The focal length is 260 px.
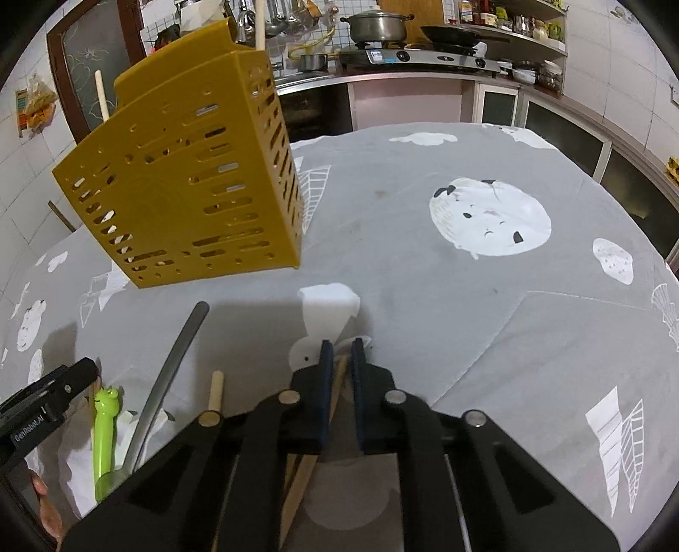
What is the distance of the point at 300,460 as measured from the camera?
0.092m

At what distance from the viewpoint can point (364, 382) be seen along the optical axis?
89 millimetres

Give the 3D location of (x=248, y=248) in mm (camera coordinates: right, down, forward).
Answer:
(-56, -18, 151)

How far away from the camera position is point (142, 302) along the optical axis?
0.529 feet

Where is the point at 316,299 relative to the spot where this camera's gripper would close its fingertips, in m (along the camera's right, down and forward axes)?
(-0.014, -0.025, 0.016)

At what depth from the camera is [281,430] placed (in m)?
0.064

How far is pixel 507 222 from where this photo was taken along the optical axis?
16.6cm

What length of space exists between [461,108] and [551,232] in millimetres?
1128

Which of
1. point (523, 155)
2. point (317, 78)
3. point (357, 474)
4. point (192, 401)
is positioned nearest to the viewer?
point (357, 474)

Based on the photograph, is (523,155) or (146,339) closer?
(146,339)

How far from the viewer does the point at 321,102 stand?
814mm

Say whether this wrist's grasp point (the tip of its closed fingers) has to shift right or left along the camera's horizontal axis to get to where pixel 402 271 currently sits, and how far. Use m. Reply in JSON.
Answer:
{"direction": "right", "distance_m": 0.035}

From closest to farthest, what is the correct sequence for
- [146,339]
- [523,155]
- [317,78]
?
[146,339], [523,155], [317,78]

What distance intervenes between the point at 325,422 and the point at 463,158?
26.1cm

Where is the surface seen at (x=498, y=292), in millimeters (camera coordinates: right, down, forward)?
(92, 8, 133)

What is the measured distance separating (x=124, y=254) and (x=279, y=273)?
122 mm

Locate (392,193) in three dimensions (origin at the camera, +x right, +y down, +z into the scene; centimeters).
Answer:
(4.1, -6.7, 19.7)

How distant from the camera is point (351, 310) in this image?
0.455 feet

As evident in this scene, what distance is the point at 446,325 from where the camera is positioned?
0.413 feet

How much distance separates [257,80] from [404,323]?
0.477 feet

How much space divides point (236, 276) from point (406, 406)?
0.445 feet

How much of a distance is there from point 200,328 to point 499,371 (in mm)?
168

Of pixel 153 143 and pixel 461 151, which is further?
pixel 461 151

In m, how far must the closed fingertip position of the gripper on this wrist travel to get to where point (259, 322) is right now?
0.049

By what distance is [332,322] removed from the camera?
5.33 inches

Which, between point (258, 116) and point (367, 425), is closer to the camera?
point (367, 425)

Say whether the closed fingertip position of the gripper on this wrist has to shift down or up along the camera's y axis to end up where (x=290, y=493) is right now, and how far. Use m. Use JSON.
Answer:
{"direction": "down", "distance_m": 0.055}
